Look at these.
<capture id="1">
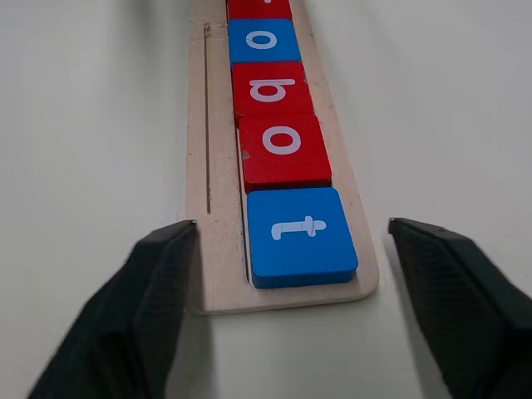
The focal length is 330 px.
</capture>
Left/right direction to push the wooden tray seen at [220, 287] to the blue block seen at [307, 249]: right.
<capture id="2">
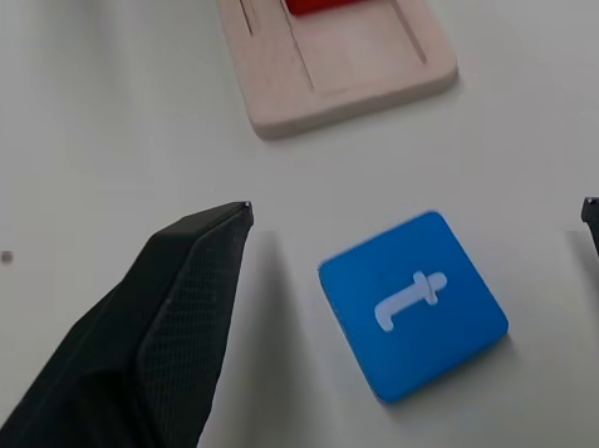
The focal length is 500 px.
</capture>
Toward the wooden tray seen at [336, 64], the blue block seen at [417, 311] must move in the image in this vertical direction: up.
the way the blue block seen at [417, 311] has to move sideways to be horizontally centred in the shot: left.
